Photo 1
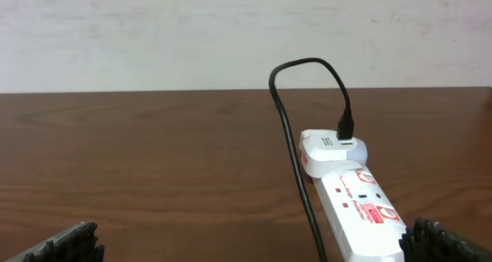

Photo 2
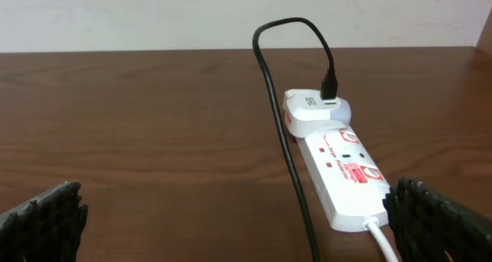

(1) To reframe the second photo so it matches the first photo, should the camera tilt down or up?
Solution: up
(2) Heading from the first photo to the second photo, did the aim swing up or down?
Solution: down
